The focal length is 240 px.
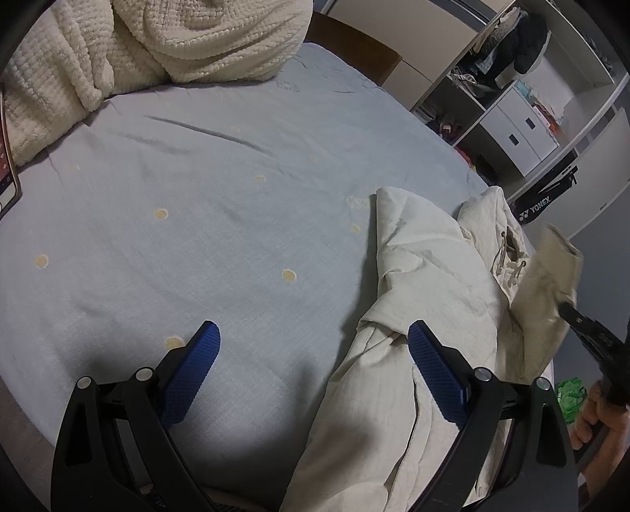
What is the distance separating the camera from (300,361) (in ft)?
0.577

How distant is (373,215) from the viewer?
0.322 metres

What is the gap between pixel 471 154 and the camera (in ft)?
5.238

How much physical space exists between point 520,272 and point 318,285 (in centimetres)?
44.3

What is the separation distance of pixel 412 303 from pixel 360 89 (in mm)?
823

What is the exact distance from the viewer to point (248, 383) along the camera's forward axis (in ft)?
0.491

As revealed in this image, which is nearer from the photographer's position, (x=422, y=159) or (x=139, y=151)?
(x=139, y=151)

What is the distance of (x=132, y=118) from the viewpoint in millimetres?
224

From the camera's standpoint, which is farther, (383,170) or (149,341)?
(383,170)

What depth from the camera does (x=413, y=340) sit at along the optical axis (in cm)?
10.4

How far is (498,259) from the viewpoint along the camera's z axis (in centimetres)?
37.1

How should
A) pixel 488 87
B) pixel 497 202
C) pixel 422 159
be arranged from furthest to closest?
1. pixel 488 87
2. pixel 422 159
3. pixel 497 202

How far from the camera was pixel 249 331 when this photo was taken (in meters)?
0.171

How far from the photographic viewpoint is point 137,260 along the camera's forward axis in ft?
0.508

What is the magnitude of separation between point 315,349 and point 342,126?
44.7cm

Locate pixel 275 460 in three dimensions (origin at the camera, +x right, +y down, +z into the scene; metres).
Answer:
(-0.027, 0.143, 0.124)

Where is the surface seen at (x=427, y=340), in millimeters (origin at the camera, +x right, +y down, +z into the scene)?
(48, 36, 91)

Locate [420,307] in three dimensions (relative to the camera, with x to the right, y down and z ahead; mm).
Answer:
(92, 44, 195)

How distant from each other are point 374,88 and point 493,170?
58.37 inches

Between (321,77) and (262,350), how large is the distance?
79.0 centimetres

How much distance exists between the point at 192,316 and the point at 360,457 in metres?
0.146

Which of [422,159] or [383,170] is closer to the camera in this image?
[383,170]

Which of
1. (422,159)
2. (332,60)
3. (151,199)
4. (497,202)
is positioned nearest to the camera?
(151,199)
